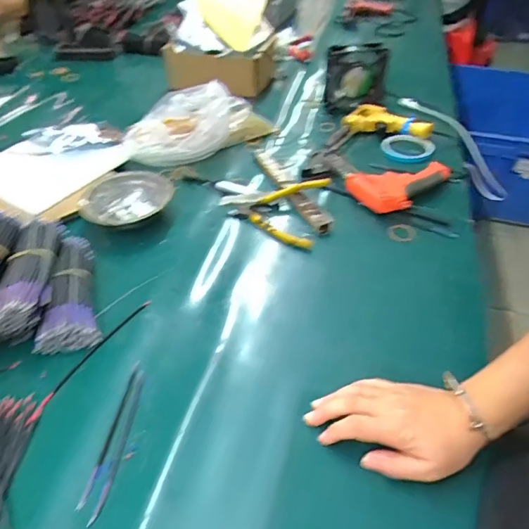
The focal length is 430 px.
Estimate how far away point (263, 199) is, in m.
0.641
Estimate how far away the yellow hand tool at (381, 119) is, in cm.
84.8
